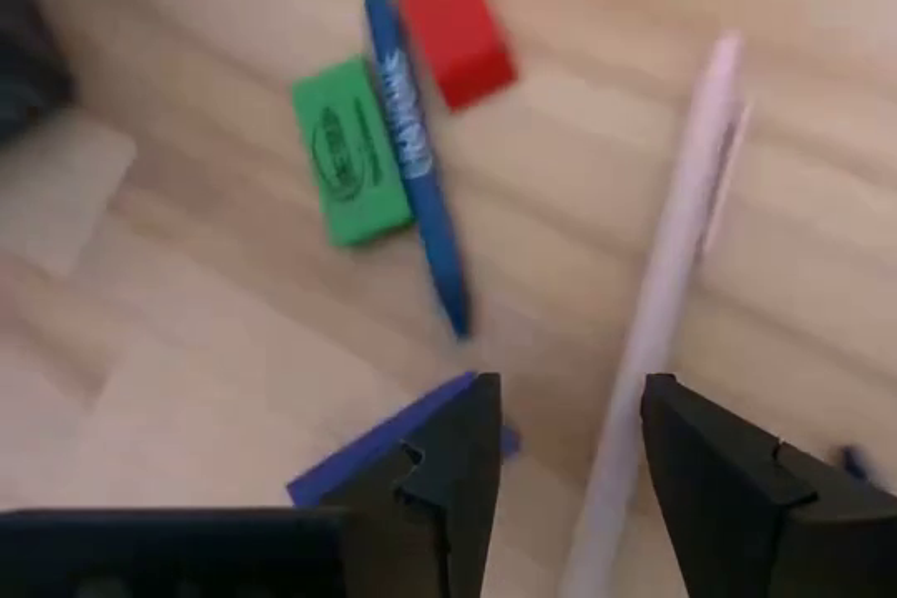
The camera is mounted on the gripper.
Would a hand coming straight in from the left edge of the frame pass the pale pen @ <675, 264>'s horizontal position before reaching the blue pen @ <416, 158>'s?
no

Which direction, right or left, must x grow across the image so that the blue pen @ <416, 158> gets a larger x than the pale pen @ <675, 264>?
left

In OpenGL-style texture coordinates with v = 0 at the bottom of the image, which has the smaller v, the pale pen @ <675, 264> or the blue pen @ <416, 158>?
the pale pen

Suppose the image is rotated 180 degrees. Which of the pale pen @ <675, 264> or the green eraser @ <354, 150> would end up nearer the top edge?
the pale pen

